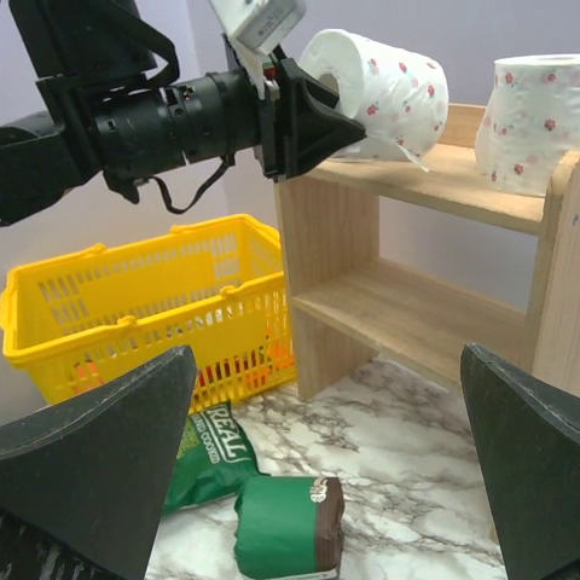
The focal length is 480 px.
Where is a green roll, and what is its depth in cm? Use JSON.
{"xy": [288, 534], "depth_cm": 51.7}
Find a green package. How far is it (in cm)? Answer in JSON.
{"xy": [215, 456], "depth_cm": 68.2}
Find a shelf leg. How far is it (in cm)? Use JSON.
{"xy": [329, 220], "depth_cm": 73.8}
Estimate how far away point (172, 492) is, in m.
0.636
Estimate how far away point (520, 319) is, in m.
0.648
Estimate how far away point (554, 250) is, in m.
0.396
